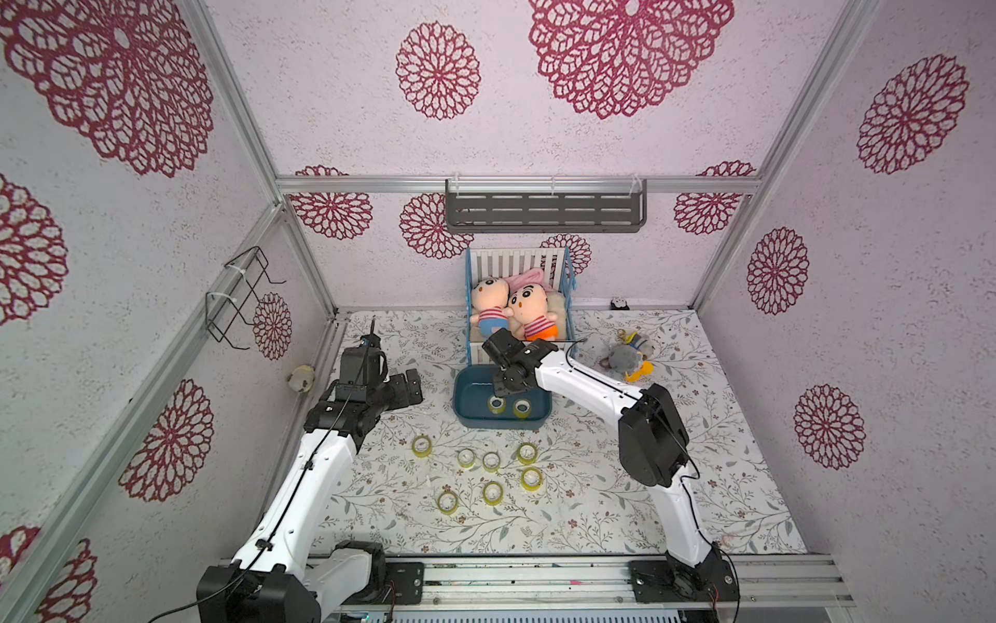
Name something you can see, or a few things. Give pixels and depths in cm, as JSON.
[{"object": "yellow tape roll", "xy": [422, 446], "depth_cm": 94.5}]
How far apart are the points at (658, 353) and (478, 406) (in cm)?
55.5
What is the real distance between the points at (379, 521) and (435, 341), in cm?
51.7
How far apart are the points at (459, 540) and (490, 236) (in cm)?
77.6
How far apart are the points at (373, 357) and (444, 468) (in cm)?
40.2
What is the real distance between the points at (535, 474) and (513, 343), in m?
0.331
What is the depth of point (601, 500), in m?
0.861
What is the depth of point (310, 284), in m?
1.165
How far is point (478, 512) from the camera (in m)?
0.847
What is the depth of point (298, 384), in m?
1.039
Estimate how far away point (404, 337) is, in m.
1.172
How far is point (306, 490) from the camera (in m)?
0.462
